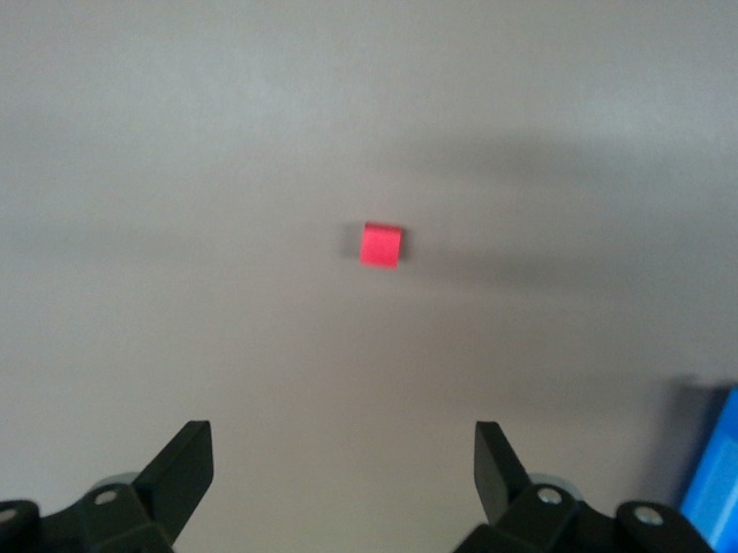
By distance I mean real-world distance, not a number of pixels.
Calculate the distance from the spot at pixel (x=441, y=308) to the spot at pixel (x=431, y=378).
8.4 centimetres

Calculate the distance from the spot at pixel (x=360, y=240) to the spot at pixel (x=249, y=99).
16.8 centimetres

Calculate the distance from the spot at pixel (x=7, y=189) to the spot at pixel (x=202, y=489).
47.8 centimetres

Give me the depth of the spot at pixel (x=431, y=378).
49.5 centimetres

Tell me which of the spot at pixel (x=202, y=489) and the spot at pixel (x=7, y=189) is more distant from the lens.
the spot at pixel (x=7, y=189)

